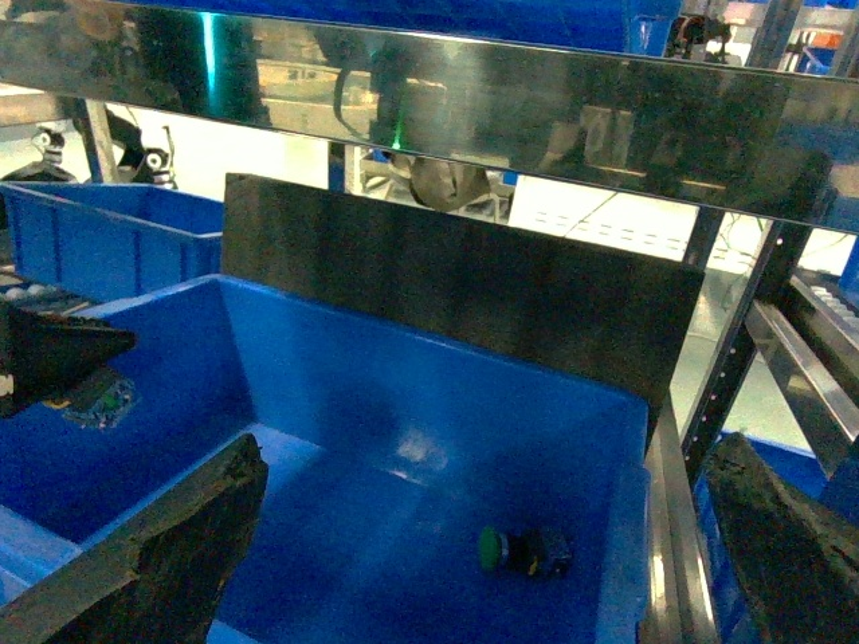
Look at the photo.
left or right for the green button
Right
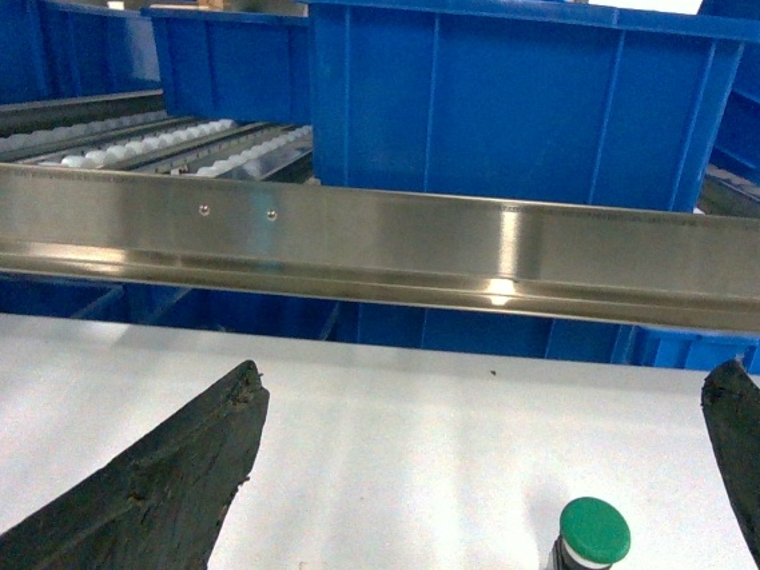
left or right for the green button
Right
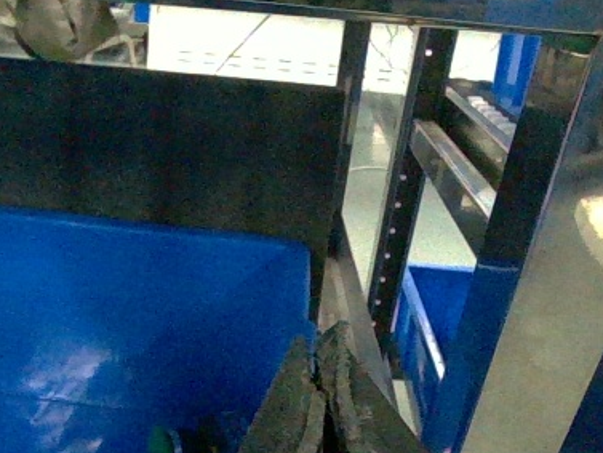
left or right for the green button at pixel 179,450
Left
